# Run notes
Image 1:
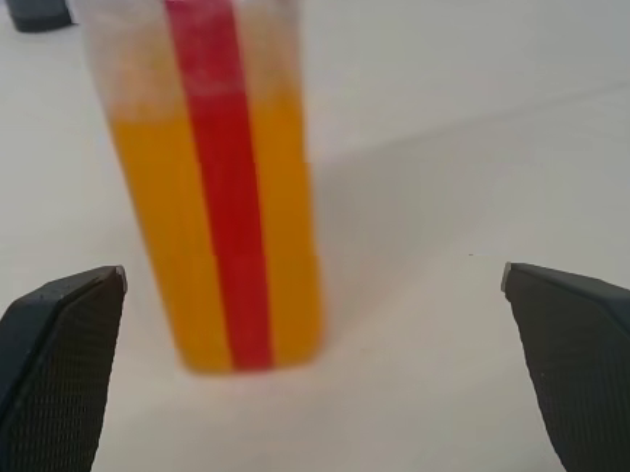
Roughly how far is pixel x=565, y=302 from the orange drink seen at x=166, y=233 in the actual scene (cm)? 8.3cm
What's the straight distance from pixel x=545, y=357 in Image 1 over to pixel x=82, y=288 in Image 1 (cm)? 7.2cm
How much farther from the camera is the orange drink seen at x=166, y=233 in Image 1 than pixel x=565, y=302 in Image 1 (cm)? 4.2cm
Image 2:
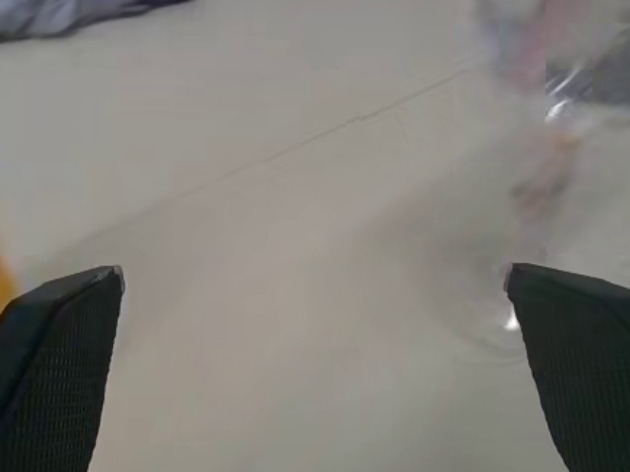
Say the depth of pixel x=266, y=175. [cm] 31.8cm
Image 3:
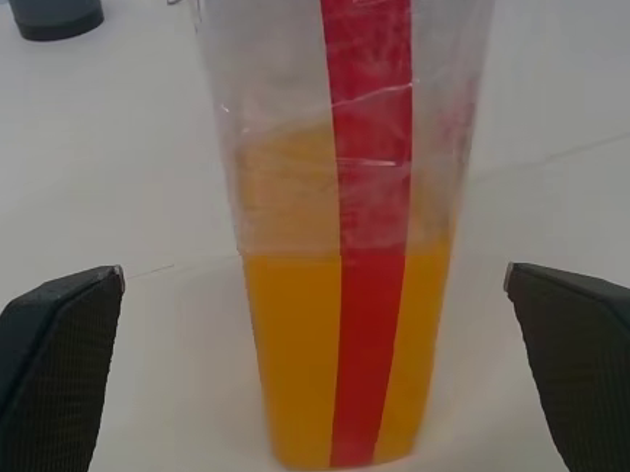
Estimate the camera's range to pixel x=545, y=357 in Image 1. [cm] 9.3cm
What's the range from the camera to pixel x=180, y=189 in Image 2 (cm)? 30.4cm
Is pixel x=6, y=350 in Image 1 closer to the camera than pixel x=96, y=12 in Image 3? Yes
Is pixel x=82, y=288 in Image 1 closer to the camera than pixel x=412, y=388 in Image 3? Yes
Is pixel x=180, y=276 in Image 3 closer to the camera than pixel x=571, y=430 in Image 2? No
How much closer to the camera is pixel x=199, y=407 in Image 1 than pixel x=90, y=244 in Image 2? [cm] 11.6cm
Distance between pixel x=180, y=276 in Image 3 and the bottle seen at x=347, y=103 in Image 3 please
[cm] 12.7cm
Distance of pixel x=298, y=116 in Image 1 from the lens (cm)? 11.8cm
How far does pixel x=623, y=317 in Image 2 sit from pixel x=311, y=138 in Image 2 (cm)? 28.6cm
